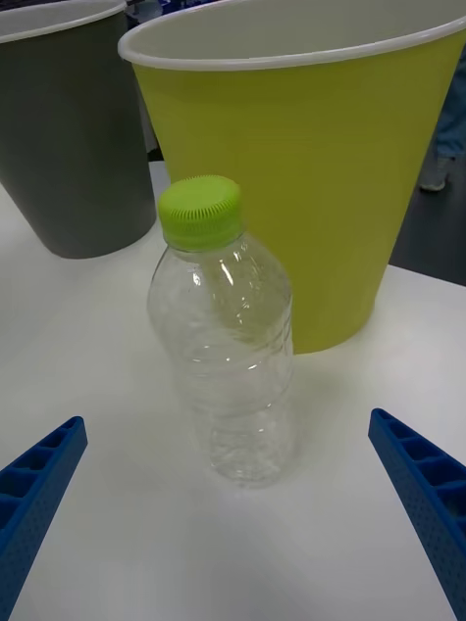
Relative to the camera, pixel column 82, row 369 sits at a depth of 35.5 cm.
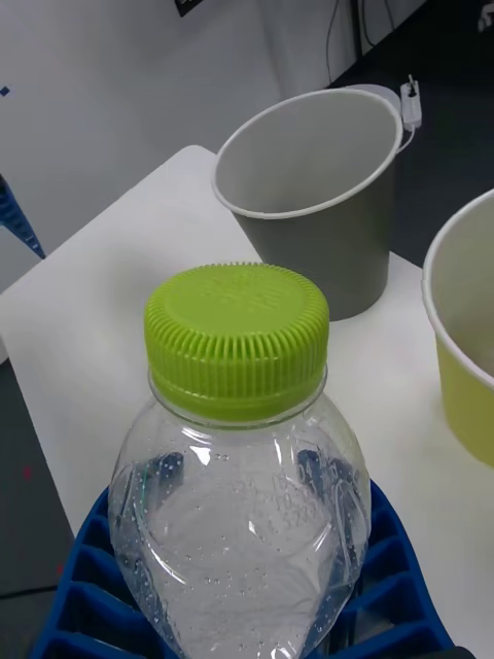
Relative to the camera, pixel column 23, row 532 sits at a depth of 144.2 cm.
